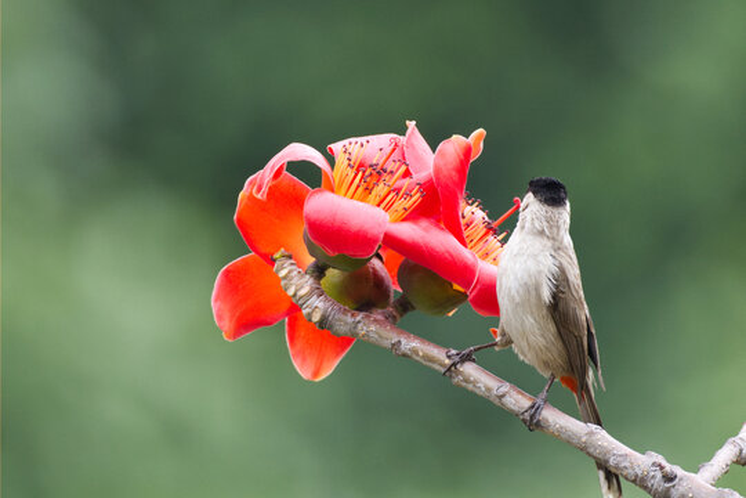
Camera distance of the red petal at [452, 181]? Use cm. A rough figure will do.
About 80 cm

